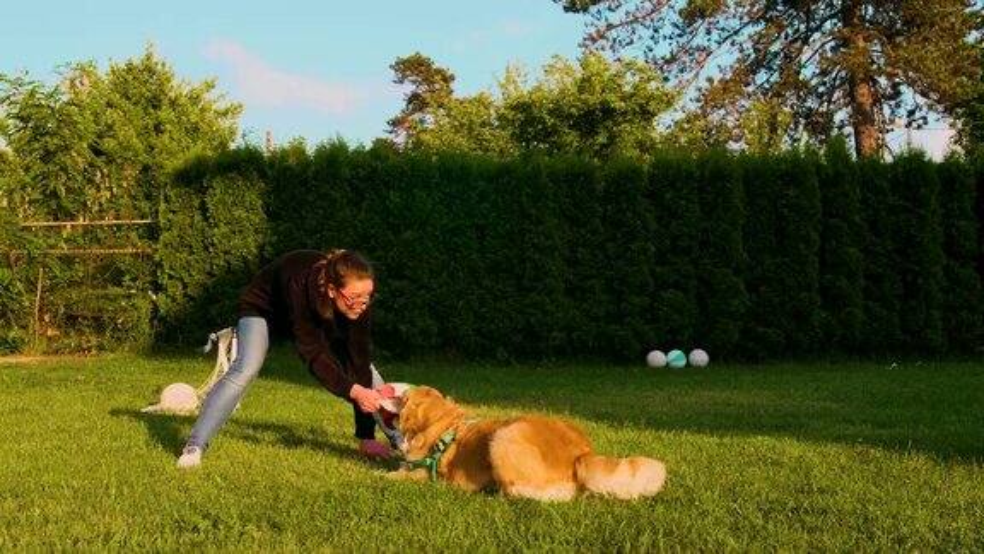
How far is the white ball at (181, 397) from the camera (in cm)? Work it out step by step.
Opposite edges: (159, 399), (199, 399)
Physical span: about 35.5 cm
Span in pixels = 199 - 159 = 40 px
Focal length: about 1080 px
Distance = focal length * physical span / span in pixels = 1080 * 35.5 / 40 = 958.5 cm
